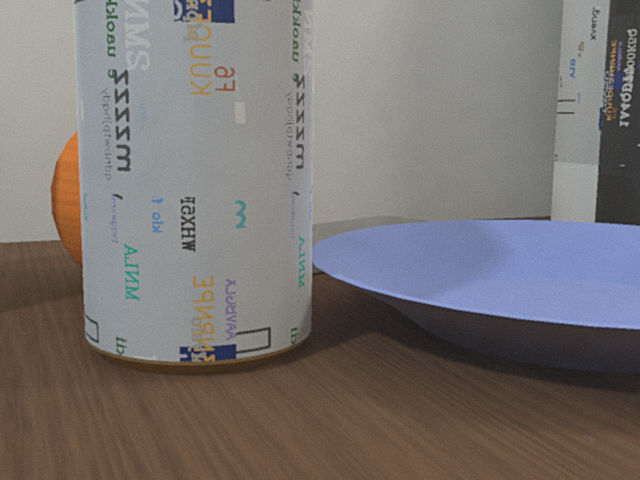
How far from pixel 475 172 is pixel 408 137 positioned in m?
0.055

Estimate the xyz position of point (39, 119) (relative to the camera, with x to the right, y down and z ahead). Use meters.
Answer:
(-0.144, -0.062, 0.408)

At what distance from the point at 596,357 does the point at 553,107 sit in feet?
1.160

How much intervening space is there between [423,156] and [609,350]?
12.08 inches

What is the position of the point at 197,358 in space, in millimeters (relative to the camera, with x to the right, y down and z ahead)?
(-32, 31, 205)

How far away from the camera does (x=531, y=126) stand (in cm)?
52.5

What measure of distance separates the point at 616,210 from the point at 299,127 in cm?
22.3

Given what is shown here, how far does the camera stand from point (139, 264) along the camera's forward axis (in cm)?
20.3

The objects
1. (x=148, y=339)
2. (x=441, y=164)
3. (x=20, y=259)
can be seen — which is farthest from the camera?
(x=441, y=164)

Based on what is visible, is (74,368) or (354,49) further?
(354,49)

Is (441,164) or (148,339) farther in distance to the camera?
(441,164)

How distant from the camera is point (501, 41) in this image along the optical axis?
50.7 cm

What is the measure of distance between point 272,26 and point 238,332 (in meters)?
0.079

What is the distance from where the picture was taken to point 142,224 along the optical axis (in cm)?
20.1

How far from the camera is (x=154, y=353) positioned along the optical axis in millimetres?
205

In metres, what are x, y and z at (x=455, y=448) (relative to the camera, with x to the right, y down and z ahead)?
(0.028, 0.044, 0.166)

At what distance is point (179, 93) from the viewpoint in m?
0.194

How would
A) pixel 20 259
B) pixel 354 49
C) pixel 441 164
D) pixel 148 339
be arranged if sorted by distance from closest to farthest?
pixel 148 339, pixel 20 259, pixel 354 49, pixel 441 164

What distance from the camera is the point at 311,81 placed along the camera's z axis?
8.66 inches

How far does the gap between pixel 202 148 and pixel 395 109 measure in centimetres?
30.4

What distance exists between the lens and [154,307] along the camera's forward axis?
203 millimetres

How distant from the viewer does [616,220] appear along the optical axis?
38.0 centimetres

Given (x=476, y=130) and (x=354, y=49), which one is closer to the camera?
(x=354, y=49)
